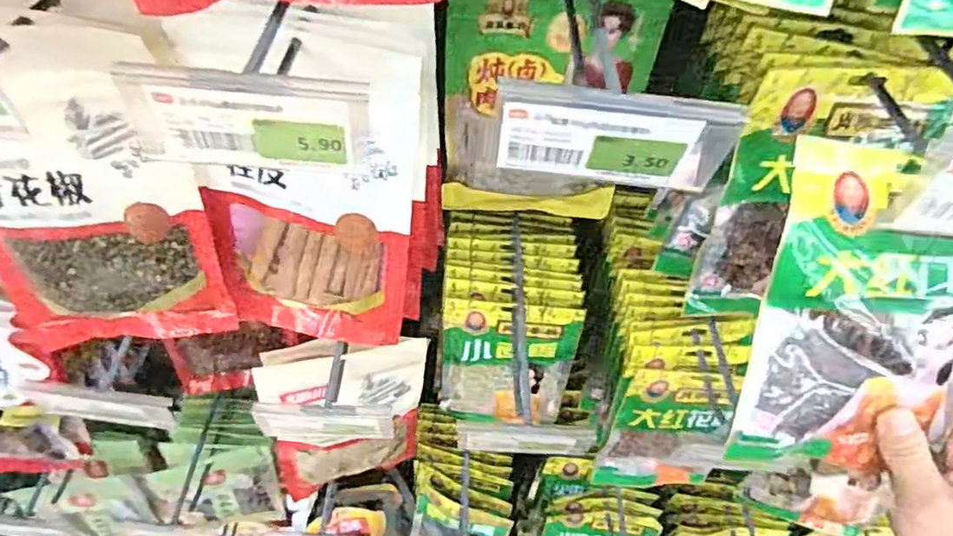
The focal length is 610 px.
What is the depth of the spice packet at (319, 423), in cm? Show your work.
Endpoints: (255, 419), (417, 419)
Physical size ≈ 15.8 cm
Size in the image = 417 - 255 = 162 px
Depth = focal length × physical size / size in the image = 610 × 15.8 / 162 = 59.5 cm
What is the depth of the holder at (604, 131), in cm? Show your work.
Endpoints: (497, 120), (735, 147)
Physical size ≈ 10.2 cm
Size in the image = √((735 - 497)² + (147 - 120)²) = 240 px
Depth = focal length × physical size / size in the image = 610 × 10.2 / 240 = 25.9 cm
